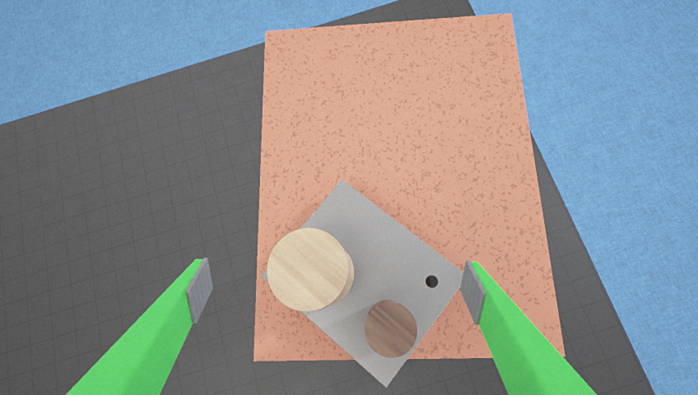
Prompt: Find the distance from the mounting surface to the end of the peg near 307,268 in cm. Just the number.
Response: 6.1

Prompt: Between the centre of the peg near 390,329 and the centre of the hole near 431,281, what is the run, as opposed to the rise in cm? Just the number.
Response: 4.4

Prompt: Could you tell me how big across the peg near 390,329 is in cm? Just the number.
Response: 3.0

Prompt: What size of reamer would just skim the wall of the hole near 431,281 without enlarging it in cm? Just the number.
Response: 0.9

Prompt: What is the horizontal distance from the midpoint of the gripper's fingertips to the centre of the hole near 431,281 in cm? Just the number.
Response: 5.4

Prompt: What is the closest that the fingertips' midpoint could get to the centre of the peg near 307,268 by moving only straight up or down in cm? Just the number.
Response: 3.0

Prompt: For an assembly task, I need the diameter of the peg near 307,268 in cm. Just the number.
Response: 5.0

